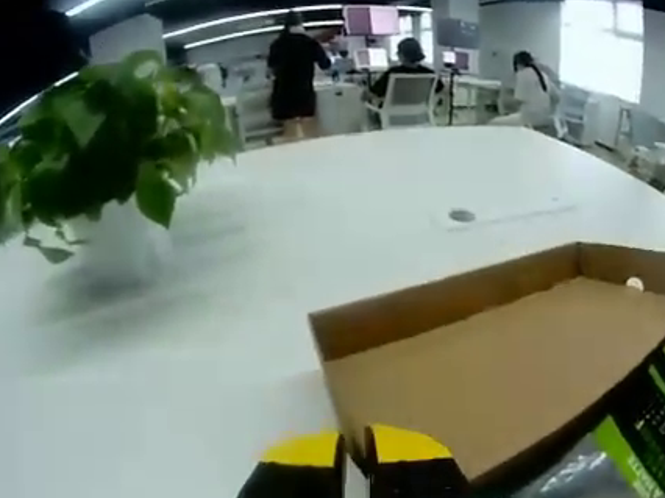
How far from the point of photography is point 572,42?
3469 mm

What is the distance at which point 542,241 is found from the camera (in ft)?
1.27

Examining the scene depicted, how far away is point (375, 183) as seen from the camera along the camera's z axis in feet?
1.93

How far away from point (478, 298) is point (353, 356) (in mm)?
121

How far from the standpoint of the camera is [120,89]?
250 millimetres

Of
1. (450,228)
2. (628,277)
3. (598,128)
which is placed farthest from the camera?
(598,128)

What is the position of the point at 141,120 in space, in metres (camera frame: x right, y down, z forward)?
(-0.217, -0.149, 0.309)

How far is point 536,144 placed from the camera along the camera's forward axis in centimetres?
83.1

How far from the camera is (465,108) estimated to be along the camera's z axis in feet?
11.98

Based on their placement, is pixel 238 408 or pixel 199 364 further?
pixel 199 364

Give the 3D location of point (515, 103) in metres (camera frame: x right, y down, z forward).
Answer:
(1.814, -1.533, 2.755)

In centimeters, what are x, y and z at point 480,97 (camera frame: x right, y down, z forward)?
(176.7, -192.2, 349.1)

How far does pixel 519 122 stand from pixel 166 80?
3.23m

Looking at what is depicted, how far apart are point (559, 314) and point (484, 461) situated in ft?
0.54

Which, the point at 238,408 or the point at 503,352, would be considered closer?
the point at 503,352

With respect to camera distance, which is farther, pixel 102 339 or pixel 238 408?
pixel 102 339

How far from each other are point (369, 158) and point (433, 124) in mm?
2232

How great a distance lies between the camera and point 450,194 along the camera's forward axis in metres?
0.53

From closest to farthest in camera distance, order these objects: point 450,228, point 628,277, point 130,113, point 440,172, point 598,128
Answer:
point 628,277 → point 130,113 → point 450,228 → point 440,172 → point 598,128

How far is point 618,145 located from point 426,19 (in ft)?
13.43

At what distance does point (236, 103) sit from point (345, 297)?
114.65 inches

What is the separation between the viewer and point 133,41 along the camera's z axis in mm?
3802

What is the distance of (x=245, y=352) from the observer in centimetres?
28.4
